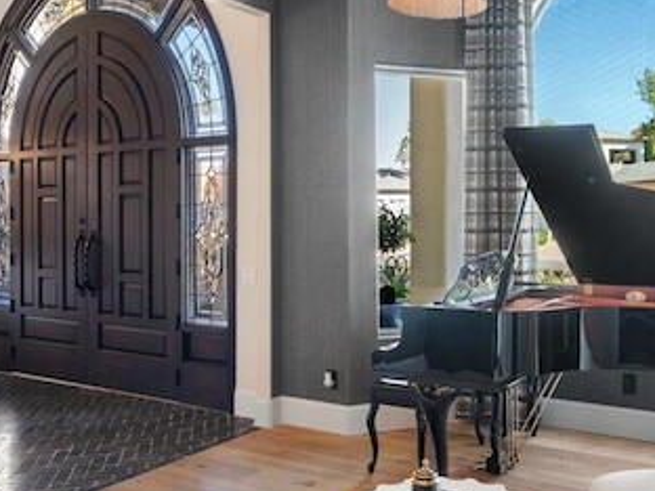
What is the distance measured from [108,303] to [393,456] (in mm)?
2965

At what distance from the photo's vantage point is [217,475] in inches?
161

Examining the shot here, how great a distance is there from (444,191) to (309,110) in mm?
1114

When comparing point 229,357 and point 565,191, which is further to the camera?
point 229,357

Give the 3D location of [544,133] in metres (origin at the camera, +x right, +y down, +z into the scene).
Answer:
(1.03, -0.53, 3.30)

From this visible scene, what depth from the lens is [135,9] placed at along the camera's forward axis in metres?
5.85

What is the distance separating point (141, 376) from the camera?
19.5 feet

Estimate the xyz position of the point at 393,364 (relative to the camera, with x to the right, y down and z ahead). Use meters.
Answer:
(0.36, 0.62, 3.78)

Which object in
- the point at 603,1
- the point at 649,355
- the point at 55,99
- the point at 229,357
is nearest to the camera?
the point at 649,355

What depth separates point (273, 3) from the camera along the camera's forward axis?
198 inches

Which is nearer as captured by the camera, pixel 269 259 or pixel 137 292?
pixel 269 259

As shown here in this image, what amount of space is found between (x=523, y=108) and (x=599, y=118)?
0.52 m

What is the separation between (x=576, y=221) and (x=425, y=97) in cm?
190

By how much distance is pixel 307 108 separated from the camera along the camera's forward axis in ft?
16.1

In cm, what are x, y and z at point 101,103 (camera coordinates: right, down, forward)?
(-180, -116, 616)

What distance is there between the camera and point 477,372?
3460 millimetres

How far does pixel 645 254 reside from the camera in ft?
11.5

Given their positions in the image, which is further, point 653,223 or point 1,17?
point 1,17

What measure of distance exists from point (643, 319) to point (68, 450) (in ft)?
11.3

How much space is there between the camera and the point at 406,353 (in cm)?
374

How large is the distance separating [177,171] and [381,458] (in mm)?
2728

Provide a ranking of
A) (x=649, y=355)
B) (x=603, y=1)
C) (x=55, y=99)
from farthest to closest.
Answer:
(x=55, y=99)
(x=603, y=1)
(x=649, y=355)

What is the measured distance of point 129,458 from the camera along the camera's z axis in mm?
4442
